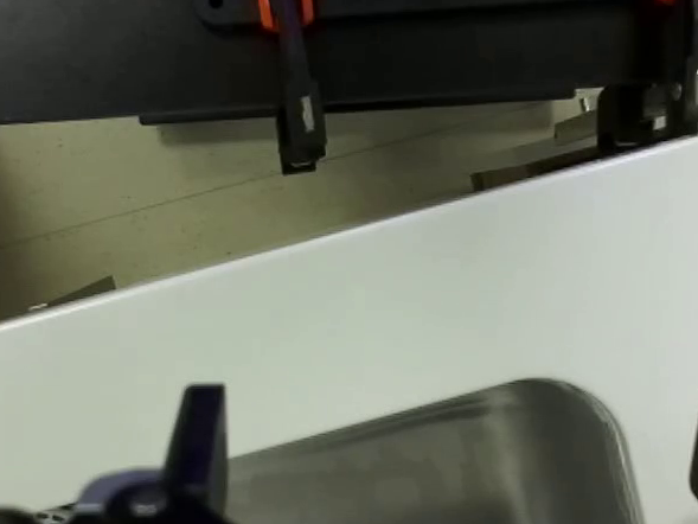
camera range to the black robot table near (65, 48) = 19.1 inches
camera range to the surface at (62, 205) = 51.2 inches
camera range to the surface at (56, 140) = 50.9 inches
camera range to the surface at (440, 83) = 20.3 inches
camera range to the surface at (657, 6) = 20.3 inches
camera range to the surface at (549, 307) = 18.6 inches
